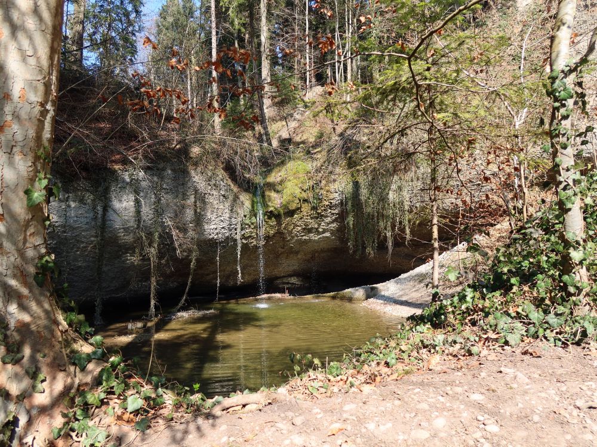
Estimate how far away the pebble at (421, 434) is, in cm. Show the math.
Endpoints: (411, 432), (430, 436)
Actual size ≈ 11.4 cm
Apparent size = √((430 - 411)² + (436 - 432)²) = 19 px
Focal length ≈ 380 px
Distance = focal length × actual size / apparent size = 380 × 11.4 / 19 = 228.0 cm
